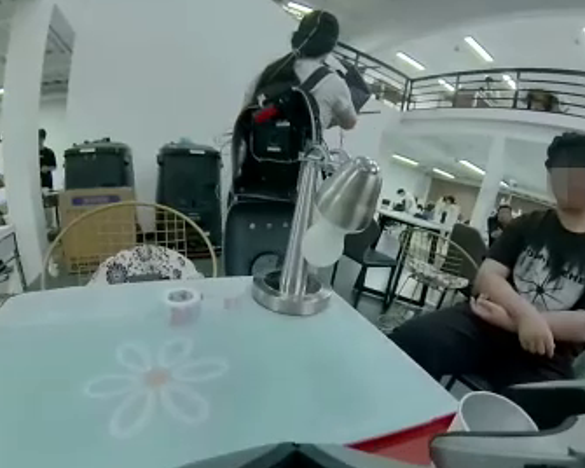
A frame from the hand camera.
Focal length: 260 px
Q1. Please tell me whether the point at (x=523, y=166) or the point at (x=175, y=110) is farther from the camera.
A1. the point at (x=523, y=166)

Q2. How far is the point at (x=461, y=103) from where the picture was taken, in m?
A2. roughly 4.21m

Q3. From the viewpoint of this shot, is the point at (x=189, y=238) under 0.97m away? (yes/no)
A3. no

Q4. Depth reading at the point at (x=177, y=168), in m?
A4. roughly 2.17m

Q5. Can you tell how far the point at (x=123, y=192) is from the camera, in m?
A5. roughly 1.92m

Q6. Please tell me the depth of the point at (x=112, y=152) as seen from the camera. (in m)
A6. roughly 1.95m

